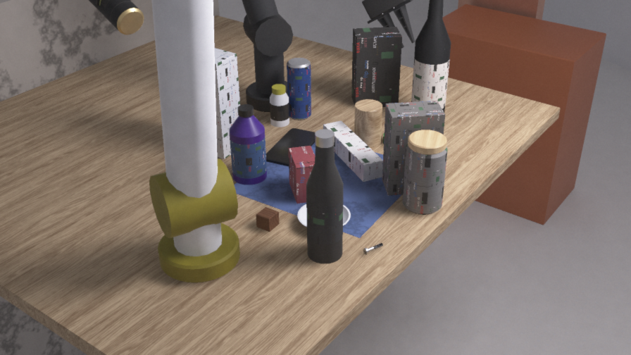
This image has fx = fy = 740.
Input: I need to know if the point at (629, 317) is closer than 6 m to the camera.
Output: Yes
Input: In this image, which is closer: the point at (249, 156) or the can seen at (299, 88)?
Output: point at (249, 156)
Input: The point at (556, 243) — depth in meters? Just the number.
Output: 2.83
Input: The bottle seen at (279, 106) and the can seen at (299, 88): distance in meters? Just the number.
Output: 0.06
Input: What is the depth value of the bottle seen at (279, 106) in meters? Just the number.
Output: 1.62
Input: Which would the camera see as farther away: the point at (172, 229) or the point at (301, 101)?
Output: point at (301, 101)
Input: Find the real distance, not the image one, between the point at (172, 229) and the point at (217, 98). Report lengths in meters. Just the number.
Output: 0.40
